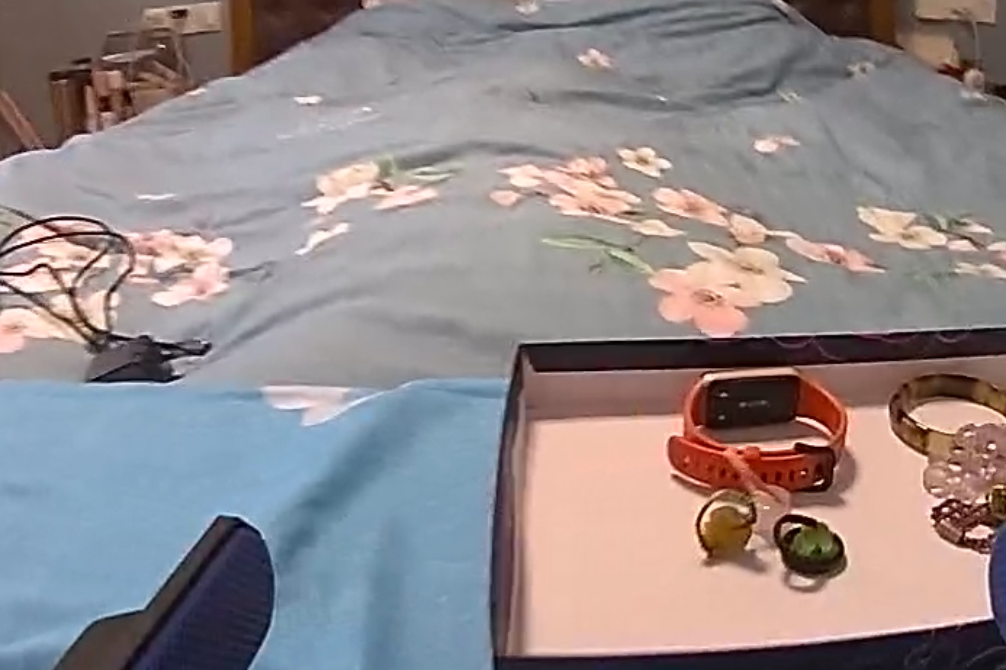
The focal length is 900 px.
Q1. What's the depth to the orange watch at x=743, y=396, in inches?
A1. Roughly 14.5in.

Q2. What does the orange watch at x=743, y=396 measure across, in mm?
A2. Looks like 68mm.

